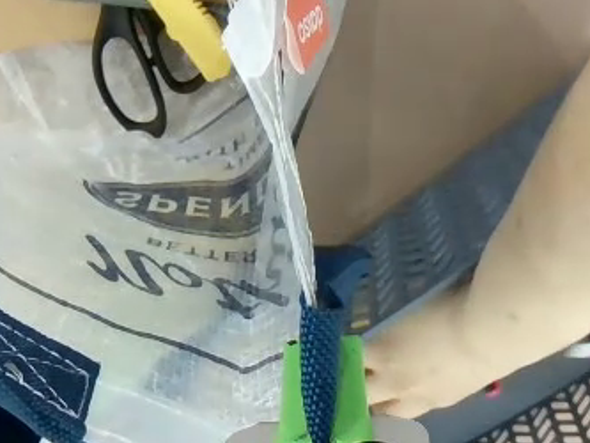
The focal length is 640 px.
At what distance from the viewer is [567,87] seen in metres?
0.375

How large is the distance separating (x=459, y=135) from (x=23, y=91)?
0.916ft

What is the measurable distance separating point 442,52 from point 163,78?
165mm

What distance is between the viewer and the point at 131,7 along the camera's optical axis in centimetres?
33.0

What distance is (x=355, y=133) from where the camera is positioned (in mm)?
396

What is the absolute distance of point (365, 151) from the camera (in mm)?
401

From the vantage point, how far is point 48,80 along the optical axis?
1.248 feet

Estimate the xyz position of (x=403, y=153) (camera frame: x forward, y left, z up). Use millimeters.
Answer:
(400, -68, 43)

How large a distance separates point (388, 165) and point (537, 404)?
0.798 ft

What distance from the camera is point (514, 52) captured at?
0.368 meters

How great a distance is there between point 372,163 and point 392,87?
51 mm

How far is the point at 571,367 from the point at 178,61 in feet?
1.211

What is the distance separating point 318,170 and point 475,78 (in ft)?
0.376

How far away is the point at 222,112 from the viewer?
1.235 feet

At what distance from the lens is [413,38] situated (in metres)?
0.368

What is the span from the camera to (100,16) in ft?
1.116

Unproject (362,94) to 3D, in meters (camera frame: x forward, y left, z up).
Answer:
(0.384, -0.041, 0.077)

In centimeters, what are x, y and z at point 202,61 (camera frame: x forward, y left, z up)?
(32.9, 4.8, 8.4)
